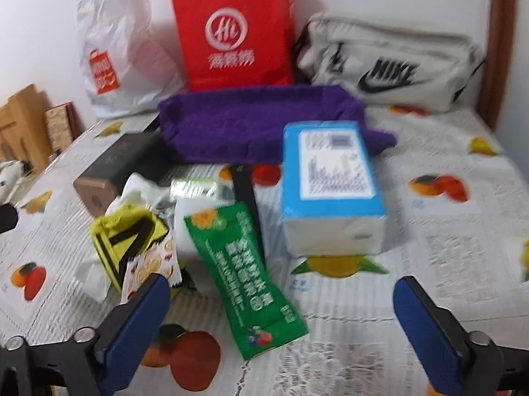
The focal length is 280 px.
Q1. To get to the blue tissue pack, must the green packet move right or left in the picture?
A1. right

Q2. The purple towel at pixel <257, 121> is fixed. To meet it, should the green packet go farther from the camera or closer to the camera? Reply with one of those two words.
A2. farther

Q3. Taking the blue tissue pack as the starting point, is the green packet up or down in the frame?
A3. down

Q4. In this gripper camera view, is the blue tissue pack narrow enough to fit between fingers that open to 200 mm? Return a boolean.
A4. True

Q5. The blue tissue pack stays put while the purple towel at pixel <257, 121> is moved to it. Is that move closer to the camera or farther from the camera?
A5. closer

